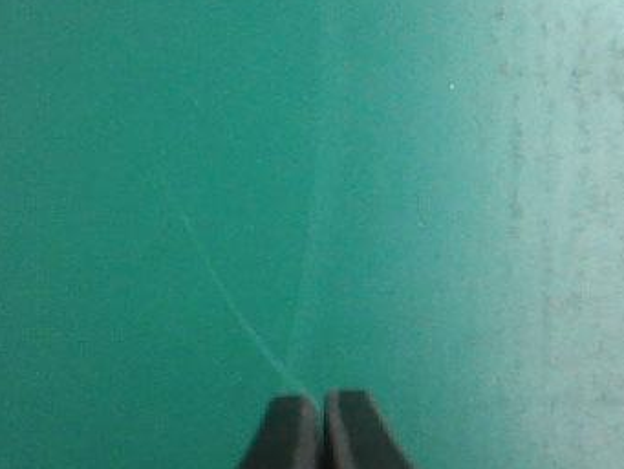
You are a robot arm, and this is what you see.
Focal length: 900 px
Relative to the camera, the point at [11, 103] sits at a depth of three hundred forty millimetres.
The segment joining the point at [546, 152] and the point at [66, 394] has a length of one hundred seventy-eight millimetres.
The picture puts the point at [204, 453] at a depth of two hundred ninety millimetres.
The distance from the camera to the point at [227, 57] is three hundred twenty-nine millimetres.
In camera coordinates, the point at [66, 394] has a depth of three hundred four millimetres.
The estimated depth of the point at [546, 152] from the camera is two hundred ninety-eight millimetres.
The depth at the point at [460, 422] is two hundred seventy-nine millimetres.
